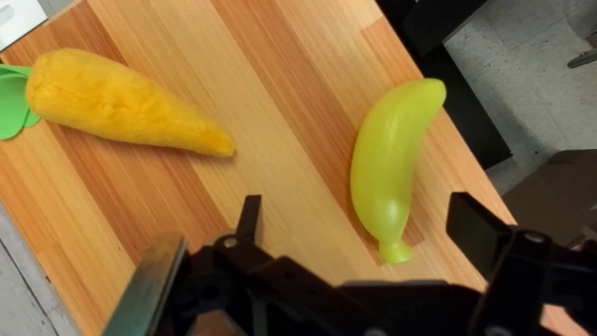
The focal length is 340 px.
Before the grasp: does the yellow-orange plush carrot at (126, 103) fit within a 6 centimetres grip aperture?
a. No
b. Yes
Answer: b
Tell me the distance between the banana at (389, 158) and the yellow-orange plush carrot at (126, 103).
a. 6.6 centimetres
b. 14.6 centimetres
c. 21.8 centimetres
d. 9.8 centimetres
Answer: b
